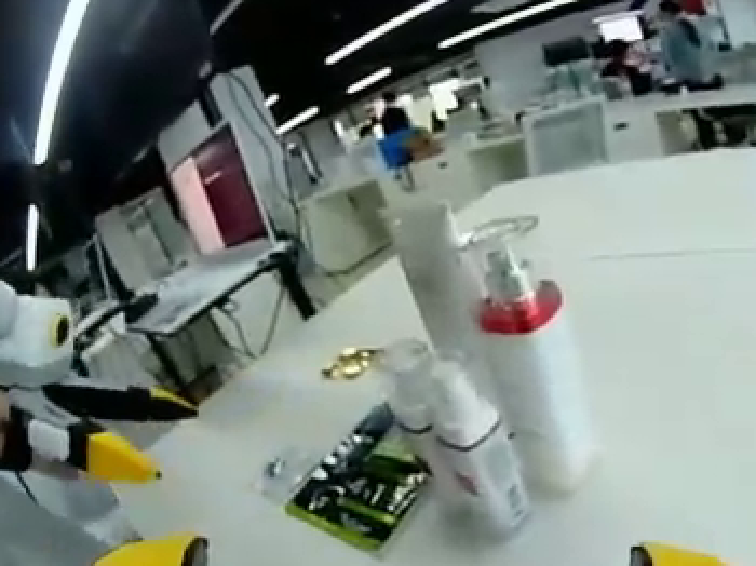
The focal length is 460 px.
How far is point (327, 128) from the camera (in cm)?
517.3
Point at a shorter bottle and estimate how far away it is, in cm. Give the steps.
Location: (469, 428)
Endpoints: (443, 459), (506, 436)
Span in the image = sqrt((506 - 443)**2 + (459 - 436)**2) = 67 px
True span ~ 3.4 cm
Depth = focal length * true span / span in the image = 460 * 3.4 / 67 = 23.3 cm
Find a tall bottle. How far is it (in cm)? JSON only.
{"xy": [532, 359], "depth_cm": 22.0}
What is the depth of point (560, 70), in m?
4.29
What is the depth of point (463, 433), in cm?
21.5
